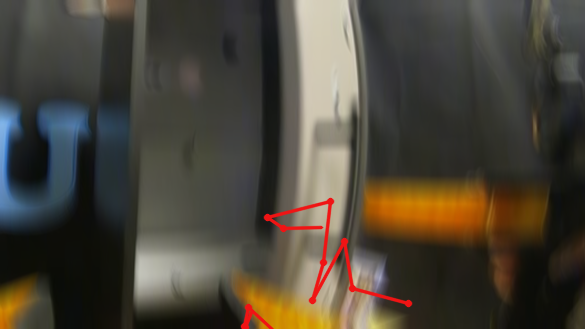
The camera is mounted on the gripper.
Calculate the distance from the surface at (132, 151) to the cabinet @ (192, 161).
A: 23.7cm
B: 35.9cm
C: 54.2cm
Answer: B
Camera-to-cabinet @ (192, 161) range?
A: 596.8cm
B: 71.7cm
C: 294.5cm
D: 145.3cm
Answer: B
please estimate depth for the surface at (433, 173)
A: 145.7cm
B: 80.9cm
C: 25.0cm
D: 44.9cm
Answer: A
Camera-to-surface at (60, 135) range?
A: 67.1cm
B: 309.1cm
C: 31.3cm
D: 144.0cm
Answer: A
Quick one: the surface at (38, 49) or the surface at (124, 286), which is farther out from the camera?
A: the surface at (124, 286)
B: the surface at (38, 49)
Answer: B
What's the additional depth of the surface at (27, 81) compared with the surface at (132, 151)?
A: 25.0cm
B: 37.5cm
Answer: A
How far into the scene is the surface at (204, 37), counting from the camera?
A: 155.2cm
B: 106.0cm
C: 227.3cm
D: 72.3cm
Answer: D
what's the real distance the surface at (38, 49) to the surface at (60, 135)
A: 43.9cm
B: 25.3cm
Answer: B
